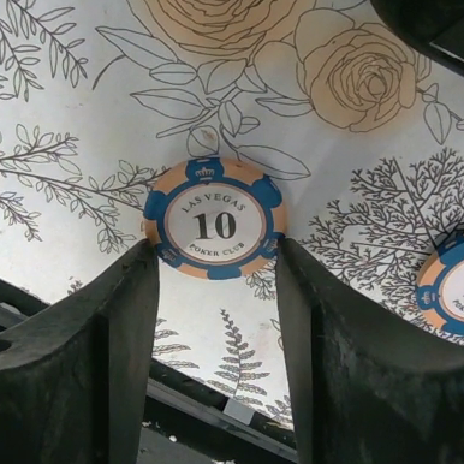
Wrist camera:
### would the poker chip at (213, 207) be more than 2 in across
no

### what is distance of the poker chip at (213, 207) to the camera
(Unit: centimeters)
Roughly 14.2 cm from the viewpoint.

